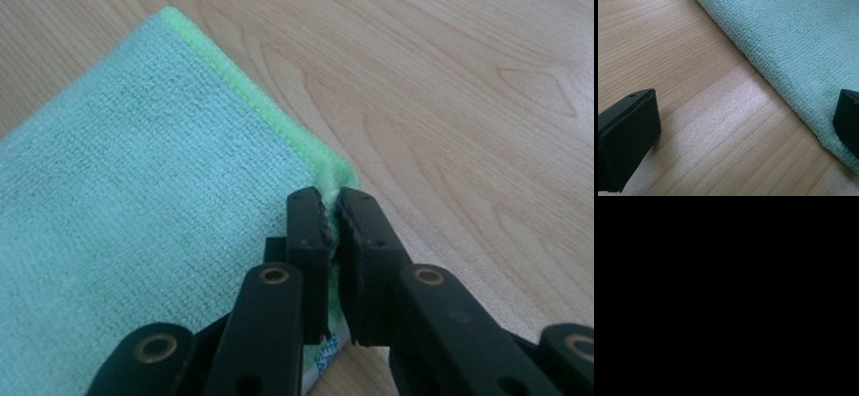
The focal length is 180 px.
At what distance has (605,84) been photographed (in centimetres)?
10.9

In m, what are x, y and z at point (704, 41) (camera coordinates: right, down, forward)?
(-0.016, -0.038, 0.121)

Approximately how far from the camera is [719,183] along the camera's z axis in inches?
3.42

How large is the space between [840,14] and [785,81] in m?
0.08

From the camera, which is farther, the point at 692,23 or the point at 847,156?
the point at 692,23

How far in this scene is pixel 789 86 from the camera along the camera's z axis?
0.09m

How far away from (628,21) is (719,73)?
0.255 ft

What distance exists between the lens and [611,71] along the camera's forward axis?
0.368ft

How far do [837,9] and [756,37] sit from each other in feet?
0.25

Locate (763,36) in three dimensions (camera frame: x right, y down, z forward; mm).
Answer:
(20, -35, 99)

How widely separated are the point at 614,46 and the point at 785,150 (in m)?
0.13

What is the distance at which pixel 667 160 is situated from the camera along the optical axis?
91 millimetres

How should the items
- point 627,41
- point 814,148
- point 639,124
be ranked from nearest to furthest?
1. point 639,124
2. point 814,148
3. point 627,41

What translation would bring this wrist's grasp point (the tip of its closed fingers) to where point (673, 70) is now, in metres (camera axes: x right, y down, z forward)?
(-0.048, -0.019, 0.001)

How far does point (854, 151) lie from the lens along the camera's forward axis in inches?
2.93

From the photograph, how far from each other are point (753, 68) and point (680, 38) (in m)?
0.06

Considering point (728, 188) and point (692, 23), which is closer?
point (728, 188)

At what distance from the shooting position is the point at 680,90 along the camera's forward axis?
10.7cm

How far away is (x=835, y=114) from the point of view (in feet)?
0.28

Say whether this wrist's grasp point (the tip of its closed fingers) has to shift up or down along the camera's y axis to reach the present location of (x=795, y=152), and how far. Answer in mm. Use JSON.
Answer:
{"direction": "down", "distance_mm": 27}

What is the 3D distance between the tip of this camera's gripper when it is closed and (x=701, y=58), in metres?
0.04

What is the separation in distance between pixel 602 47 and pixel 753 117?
0.11 metres

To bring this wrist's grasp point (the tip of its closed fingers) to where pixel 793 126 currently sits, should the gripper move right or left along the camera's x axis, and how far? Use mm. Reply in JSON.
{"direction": "right", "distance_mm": 22}

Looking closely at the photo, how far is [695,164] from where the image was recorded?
9.0 centimetres

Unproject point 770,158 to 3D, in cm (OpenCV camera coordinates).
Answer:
(2.2, 3.2, 9.1)

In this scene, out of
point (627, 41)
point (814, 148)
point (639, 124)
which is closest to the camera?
point (639, 124)

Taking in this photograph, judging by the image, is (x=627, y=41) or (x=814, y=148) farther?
(x=627, y=41)
